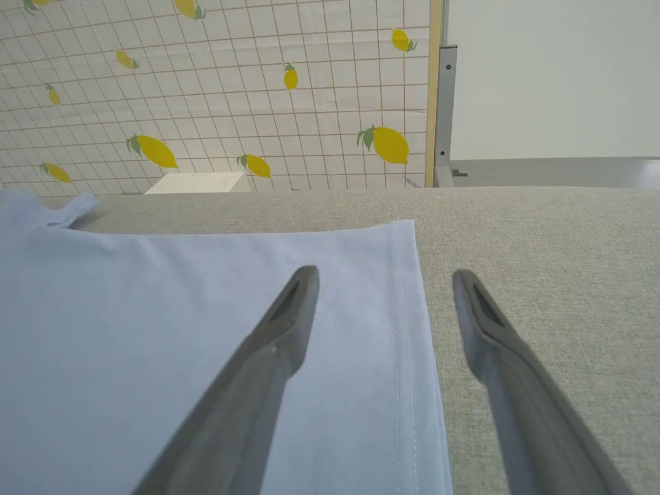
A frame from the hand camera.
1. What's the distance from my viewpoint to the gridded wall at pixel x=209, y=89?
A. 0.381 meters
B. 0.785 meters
B. 0.785 meters
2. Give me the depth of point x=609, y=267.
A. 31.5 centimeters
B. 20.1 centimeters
B. 20.1 centimeters
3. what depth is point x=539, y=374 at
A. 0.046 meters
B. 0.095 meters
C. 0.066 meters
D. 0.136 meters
C. 0.066 meters
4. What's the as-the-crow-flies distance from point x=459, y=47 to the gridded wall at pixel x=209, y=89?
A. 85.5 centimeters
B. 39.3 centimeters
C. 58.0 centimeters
C. 58.0 centimeters
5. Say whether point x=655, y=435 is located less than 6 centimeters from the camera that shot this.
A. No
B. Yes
A. No
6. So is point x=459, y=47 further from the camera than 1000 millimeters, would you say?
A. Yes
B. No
B. No
